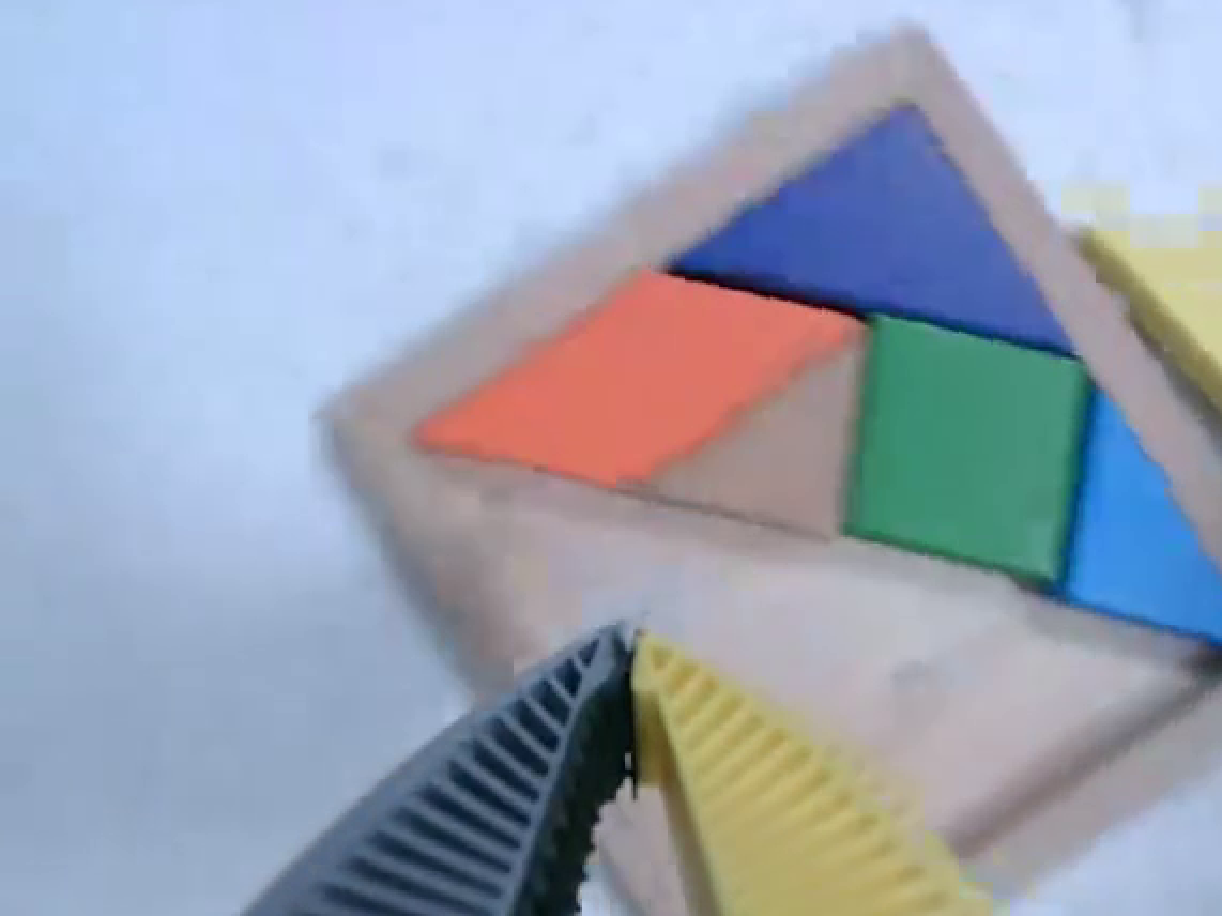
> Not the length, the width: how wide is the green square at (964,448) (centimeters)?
3.7 centimeters.
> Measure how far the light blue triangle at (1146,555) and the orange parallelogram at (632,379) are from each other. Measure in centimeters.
8.7 centimeters.
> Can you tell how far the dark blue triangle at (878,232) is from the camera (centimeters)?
15.5 centimeters.
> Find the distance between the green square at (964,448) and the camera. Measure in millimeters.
154 millimeters.
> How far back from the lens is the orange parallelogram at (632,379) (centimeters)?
15.5 centimeters.
